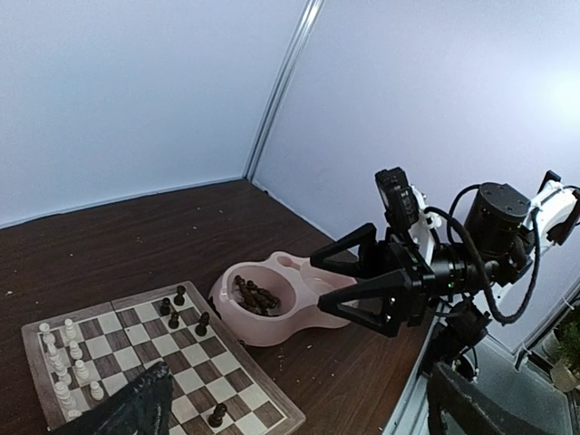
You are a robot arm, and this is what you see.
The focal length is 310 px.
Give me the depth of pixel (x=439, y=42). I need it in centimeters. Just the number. 62
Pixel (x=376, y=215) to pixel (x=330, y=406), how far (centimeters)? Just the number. 55
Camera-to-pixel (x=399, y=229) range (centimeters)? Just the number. 26
